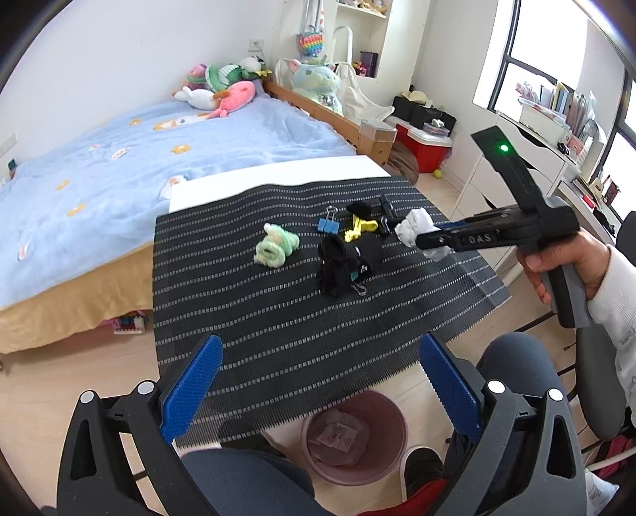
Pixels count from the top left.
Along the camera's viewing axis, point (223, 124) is 76 cm out.
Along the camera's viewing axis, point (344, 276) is 22 cm out.
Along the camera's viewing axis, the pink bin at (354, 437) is 51 cm out.
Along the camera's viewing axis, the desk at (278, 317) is 22 cm out.
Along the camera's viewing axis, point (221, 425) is 15 cm out.
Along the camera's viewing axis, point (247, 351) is 20 cm out.
